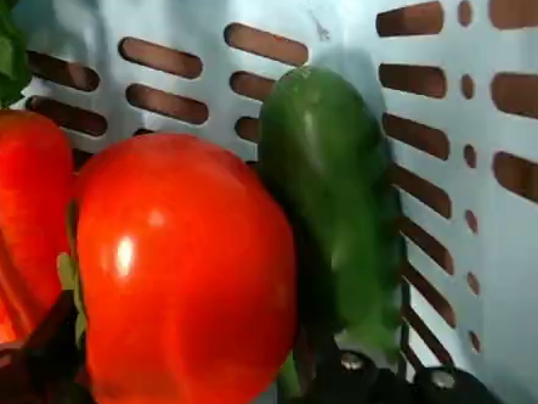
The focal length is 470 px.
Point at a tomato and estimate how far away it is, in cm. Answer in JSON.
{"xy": [186, 257], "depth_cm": 11.8}
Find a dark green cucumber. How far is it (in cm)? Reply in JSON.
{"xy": [324, 157], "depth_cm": 15.2}
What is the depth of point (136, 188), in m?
0.124
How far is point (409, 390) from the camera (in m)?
0.101
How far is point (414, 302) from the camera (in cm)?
15.6
